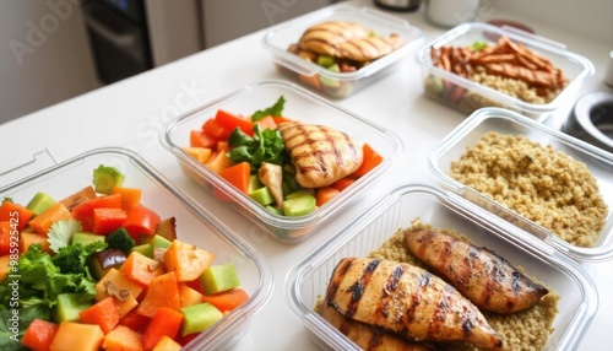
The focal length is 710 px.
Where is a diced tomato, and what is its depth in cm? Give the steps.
Pixel: (95, 204)
Opposite edges: (75, 219), (120, 194)
Span in the image = sqrt((120 - 75)**2 + (219 - 194)**2) = 51 px
Physical span ~ 4.0 cm
Distance from the camera = focal length * physical span / span in the image = 710 * 4.0 / 51 = 55.7 cm
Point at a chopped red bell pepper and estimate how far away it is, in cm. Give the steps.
Pixel: (141, 221)
Opposite edges: (124, 226), (158, 216)
Span in the image = sqrt((158 - 124)**2 + (226 - 216)**2) = 35 px
Physical span ~ 2.7 cm
Distance from the camera = focal length * physical span / span in the image = 710 * 2.7 / 35 = 54.8 cm
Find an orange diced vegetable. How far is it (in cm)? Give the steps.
Pixel: (186, 260)
Opposite edges: (164, 257), (211, 263)
Span in the image = sqrt((211 - 164)**2 + (263 - 257)**2) = 47 px
Physical span ~ 3.4 cm
Distance from the camera = focal length * physical span / span in the image = 710 * 3.4 / 47 = 51.4 cm
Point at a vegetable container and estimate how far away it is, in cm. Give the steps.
Pixel: (291, 111)
Opposite edges: (161, 138), (394, 160)
Span in the image = sqrt((394 - 161)**2 + (160 - 138)**2) = 234 px
Physical span ~ 22.2 cm
Distance from the camera = focal length * physical span / span in the image = 710 * 22.2 / 234 = 67.4 cm
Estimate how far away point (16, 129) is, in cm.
68.1
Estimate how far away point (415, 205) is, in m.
0.60
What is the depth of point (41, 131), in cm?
68.3
